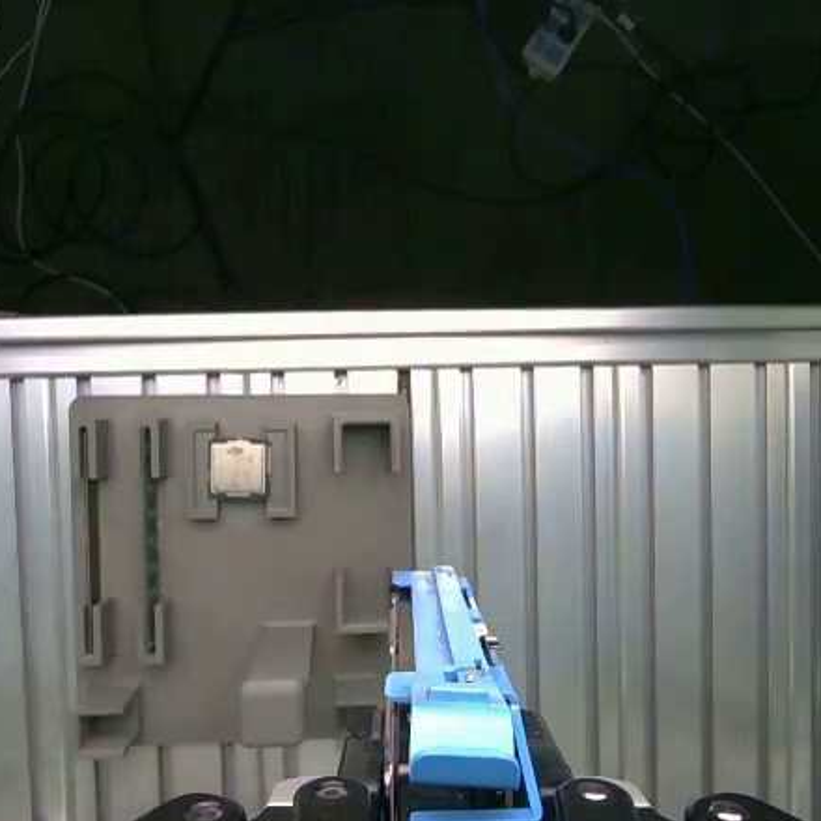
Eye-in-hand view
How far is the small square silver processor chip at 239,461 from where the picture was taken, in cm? About 44.4 centimetres from the camera.
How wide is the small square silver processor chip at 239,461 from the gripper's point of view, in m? About 0.035 metres across.
